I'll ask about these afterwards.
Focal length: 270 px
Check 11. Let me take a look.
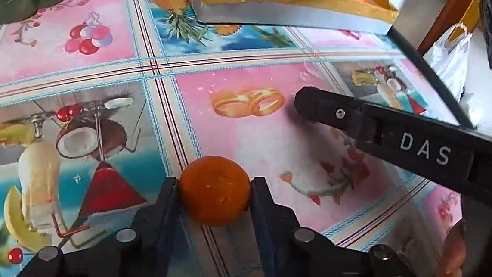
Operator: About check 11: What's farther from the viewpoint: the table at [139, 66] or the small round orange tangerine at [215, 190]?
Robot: When the table at [139, 66] and the small round orange tangerine at [215, 190] are compared by camera distance, the farther is the table.
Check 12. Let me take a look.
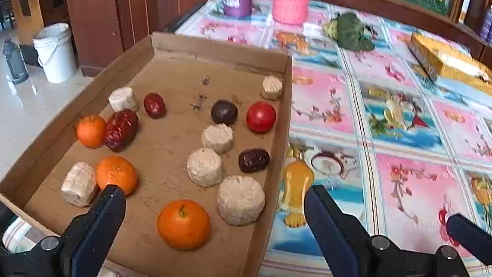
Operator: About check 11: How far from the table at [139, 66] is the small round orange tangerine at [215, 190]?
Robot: The distance separating the small round orange tangerine at [215, 190] and the table at [139, 66] is roughly 4.3 inches.
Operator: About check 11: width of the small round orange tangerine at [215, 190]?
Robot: The width of the small round orange tangerine at [215, 190] is 1.2 inches.
